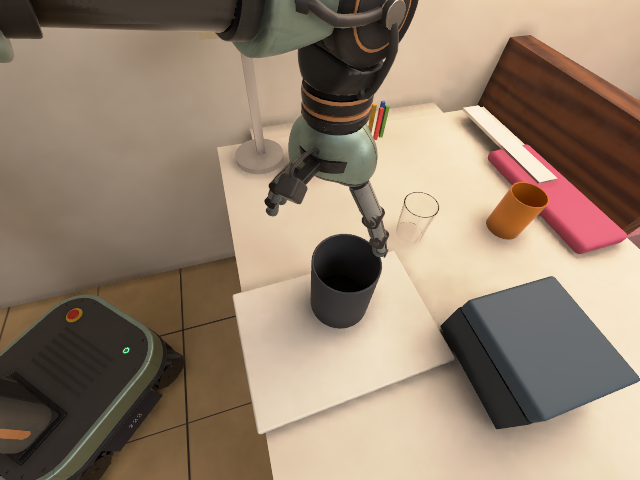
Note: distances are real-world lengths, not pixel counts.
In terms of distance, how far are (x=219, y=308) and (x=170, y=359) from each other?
277 mm

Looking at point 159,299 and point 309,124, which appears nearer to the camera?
point 309,124

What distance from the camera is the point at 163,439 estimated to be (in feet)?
3.311

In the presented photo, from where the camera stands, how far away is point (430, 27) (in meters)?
0.855

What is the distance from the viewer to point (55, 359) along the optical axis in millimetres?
910

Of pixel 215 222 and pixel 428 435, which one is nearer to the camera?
pixel 428 435

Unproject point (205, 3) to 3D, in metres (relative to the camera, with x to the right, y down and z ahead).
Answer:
(-0.052, -0.107, 0.136)

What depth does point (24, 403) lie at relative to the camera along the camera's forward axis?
2.452ft

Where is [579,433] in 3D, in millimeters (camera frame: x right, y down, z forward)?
(378, 282, 439)

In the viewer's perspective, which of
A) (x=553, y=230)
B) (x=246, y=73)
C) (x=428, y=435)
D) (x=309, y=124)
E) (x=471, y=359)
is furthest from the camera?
(x=553, y=230)

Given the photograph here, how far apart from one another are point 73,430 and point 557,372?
43.55 inches

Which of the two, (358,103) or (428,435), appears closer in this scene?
(358,103)

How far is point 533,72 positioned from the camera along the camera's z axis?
90.6 centimetres

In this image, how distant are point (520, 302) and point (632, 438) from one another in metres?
0.255

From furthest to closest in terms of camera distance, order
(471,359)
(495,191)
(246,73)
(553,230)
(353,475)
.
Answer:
(495,191), (553,230), (246,73), (471,359), (353,475)

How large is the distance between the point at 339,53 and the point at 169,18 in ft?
0.315

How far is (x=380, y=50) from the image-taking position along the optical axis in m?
0.199

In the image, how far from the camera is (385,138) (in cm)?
83.6

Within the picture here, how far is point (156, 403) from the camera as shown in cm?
103.7

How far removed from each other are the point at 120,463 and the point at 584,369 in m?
1.266

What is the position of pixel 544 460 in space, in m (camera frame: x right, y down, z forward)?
(0.312, 0.306, 0.418)

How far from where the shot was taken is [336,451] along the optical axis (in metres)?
0.416

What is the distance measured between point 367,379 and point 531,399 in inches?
8.13
